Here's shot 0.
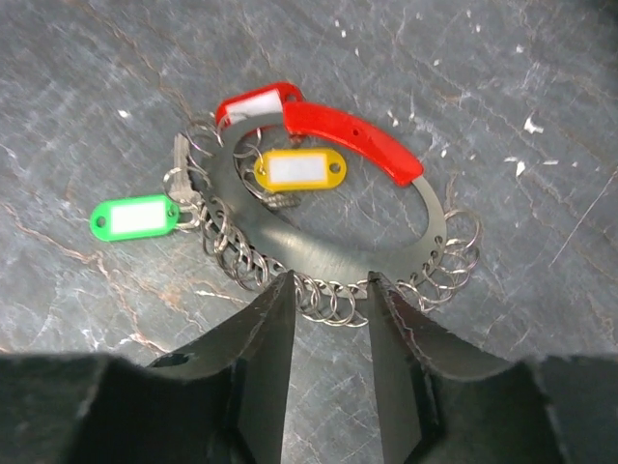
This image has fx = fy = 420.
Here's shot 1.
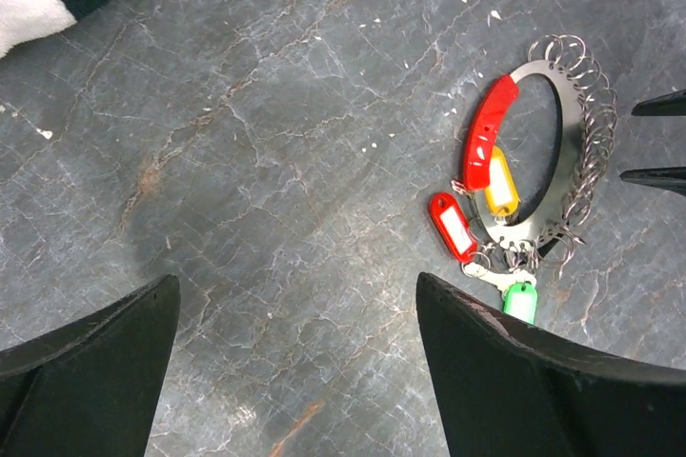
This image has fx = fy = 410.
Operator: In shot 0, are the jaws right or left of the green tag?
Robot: right
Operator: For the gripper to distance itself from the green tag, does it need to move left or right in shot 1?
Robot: left
